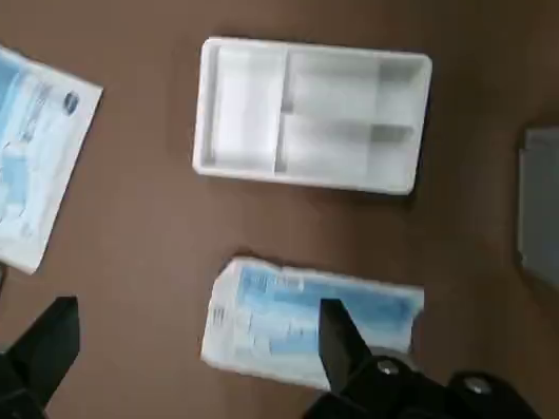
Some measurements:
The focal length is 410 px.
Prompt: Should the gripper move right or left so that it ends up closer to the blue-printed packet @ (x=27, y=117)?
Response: Left.

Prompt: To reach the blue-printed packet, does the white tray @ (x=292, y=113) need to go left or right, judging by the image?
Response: Left.

